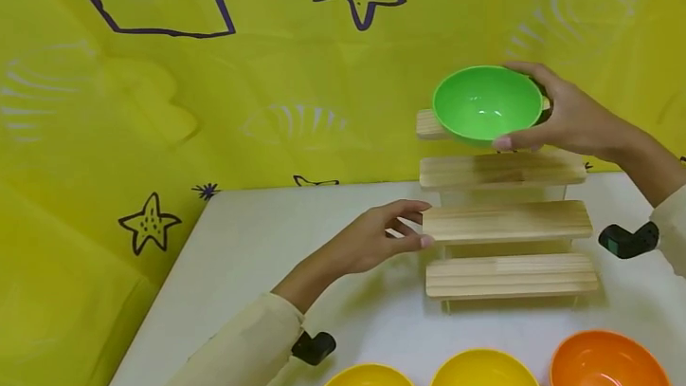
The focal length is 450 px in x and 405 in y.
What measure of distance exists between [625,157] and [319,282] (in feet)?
1.086

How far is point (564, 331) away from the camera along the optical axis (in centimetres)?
49.6

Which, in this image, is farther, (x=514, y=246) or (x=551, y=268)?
(x=514, y=246)

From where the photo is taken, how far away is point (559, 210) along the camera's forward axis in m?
0.511

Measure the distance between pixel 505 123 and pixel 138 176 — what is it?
535 millimetres

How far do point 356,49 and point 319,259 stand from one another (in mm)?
268

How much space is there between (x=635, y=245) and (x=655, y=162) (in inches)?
3.41

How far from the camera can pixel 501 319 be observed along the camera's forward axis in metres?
0.531

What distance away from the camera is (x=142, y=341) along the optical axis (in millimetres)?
645

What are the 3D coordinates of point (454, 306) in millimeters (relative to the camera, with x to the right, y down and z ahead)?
(139, 158, 557)

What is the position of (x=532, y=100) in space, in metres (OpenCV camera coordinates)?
(0.200, -0.109, 0.445)

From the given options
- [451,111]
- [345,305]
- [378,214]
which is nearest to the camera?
[451,111]

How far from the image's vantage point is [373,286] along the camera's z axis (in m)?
0.620

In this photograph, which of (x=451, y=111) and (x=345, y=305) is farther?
(x=345, y=305)

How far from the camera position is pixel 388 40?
0.506 meters

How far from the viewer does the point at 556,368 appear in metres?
0.447

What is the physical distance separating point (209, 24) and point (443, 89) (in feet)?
0.890

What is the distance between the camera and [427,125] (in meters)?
0.539

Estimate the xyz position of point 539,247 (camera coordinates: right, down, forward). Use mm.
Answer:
(284, 90, 619)

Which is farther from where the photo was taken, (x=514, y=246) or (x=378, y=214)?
(x=514, y=246)

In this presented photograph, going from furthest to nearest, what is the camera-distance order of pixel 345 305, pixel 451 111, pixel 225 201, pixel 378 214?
1. pixel 225 201
2. pixel 345 305
3. pixel 378 214
4. pixel 451 111

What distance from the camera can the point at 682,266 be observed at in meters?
0.342

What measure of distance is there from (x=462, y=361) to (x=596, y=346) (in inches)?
5.61
